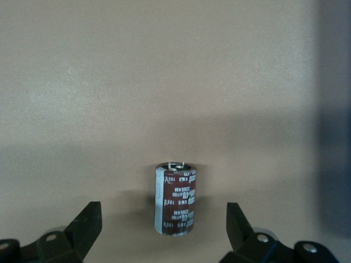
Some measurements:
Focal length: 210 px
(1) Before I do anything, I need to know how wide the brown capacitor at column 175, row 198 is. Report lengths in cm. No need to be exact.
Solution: About 3 cm.
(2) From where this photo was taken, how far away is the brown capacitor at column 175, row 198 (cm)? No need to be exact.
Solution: About 14 cm.
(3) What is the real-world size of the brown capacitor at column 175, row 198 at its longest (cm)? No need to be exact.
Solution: About 5 cm.
